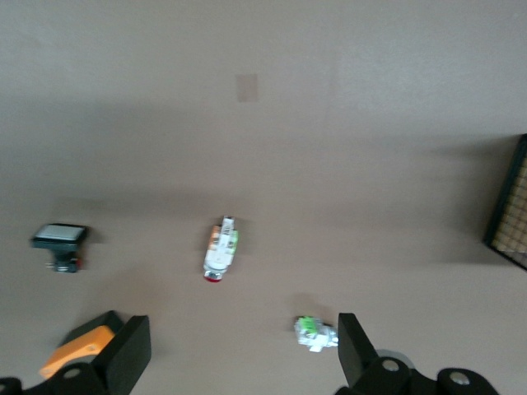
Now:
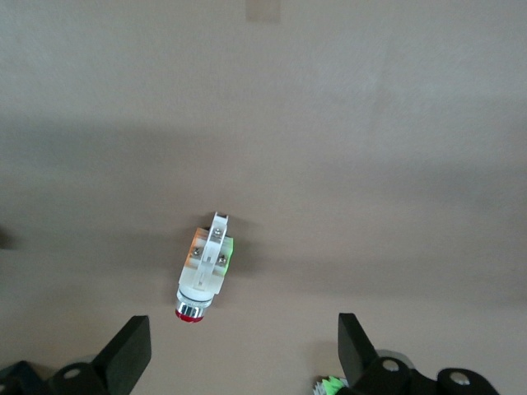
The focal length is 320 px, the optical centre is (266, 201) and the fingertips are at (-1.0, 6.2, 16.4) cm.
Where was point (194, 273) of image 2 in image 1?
[214, 253]
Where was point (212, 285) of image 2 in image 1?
[225, 260]
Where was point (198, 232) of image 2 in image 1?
[215, 228]
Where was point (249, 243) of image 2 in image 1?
[247, 233]
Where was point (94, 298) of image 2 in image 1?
[152, 270]
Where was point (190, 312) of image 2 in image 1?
[213, 276]
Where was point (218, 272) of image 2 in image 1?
[229, 252]
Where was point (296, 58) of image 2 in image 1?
[269, 121]
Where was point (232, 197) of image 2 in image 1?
[235, 206]
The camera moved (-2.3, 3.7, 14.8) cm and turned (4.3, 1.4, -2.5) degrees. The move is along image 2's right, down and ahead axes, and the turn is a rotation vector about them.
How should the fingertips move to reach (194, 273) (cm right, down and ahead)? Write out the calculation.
In image 1: (214, 253)
Lens distortion: small
With the camera's turn undone = (214, 253) rotated by (-4.3, -1.4, 2.5) degrees = (202, 276)
Shift in x = 202 - 194 = 8 px, too small to triangulate
Estimated depth ≈ 22.4 cm
Right of the camera = (x - centre x) × depth / focal length = (194 - 266) × 22.4 / 320 = -5.0 cm
Down from the camera = (y - centre y) × depth / focal length = (273 - 201) × 22.4 / 320 = 5.0 cm
Offset = (right, down, depth) - fingertips = (-5.0, 5.0, 22.4) - (-1.0, 6.2, 16.4) = (-4.0, -1.2, 6.0) cm
Between the fingers? no
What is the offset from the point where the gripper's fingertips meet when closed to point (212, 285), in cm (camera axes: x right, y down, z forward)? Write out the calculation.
In image 1: (225, 260)
Lens distortion: small
With the camera's turn undone = (225, 260) rotated by (-4.3, -1.4, 2.5) degrees = (213, 283)
Shift in y = 283 - 285 = -2 px, too small to triangulate
Estimated depth ≈ 22.7 cm
Right of the camera = (x - centre x) × depth / focal length = (212 - 266) × 22.7 / 320 = -3.8 cm
Down from the camera = (y - centre y) × depth / focal length = (285 - 201) × 22.7 / 320 = 6.0 cm
Offset = (right, down, depth) - fingertips = (-3.8, 6.0, 22.7) - (-1.0, 6.2, 16.4) = (-2.8, -0.2, 6.3) cm
Between the fingers? no
